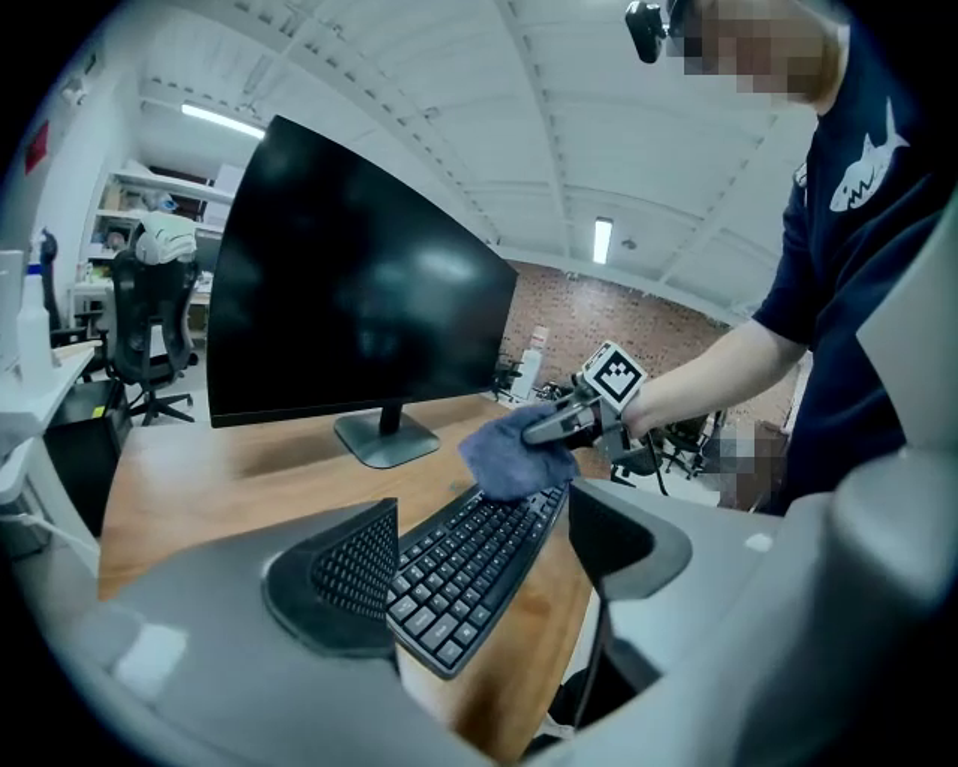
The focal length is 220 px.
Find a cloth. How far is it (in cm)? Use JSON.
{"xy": [515, 454], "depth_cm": 33.4}
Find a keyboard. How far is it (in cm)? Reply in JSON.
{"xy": [472, 565], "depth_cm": 21.6}
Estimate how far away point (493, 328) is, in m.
0.591
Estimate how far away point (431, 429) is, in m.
0.547
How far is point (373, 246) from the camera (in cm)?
27.1
